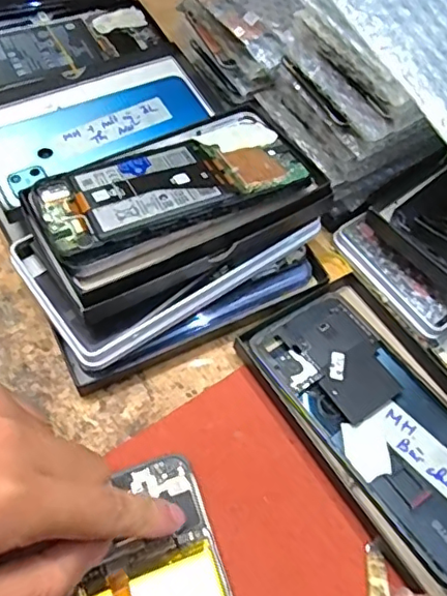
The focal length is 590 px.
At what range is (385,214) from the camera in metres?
0.40

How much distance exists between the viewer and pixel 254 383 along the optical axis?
0.36 m

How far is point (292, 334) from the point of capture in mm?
368

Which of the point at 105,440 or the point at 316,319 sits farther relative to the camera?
the point at 316,319

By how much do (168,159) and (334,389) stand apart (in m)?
0.17

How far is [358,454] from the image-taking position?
333 mm

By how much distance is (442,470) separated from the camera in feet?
1.08

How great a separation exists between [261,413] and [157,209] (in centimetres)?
13.3

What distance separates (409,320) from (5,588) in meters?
0.27

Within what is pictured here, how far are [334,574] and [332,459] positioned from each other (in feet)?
0.18

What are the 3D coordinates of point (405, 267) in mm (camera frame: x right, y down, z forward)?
(123, -21, 397)

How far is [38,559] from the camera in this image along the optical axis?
0.853 ft

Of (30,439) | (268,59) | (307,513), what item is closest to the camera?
(30,439)

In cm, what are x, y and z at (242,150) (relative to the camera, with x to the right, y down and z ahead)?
(1.3, -9.7, 37.8)

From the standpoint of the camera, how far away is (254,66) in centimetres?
39.1

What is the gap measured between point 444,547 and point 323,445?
0.249 feet

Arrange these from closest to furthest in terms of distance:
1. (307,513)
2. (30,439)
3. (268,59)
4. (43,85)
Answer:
(30,439)
(307,513)
(268,59)
(43,85)

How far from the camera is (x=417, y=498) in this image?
12.62 inches

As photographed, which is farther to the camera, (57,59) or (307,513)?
(57,59)

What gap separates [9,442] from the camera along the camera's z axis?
0.25 meters

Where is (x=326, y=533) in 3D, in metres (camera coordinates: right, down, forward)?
(0.054, 0.122, 0.321)

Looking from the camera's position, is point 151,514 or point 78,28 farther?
point 78,28

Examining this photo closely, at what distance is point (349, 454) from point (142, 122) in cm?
26.9
